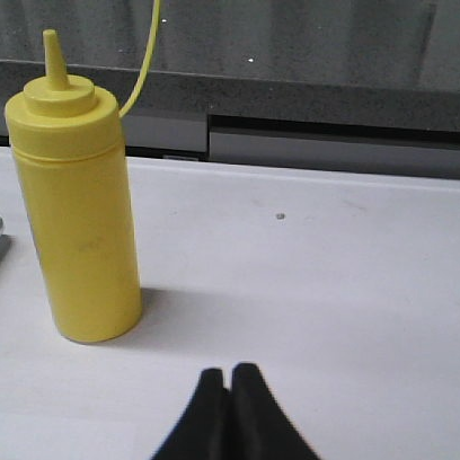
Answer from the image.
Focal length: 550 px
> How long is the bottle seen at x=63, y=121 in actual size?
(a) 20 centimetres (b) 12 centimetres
a
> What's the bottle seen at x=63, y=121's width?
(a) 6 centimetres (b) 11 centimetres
a
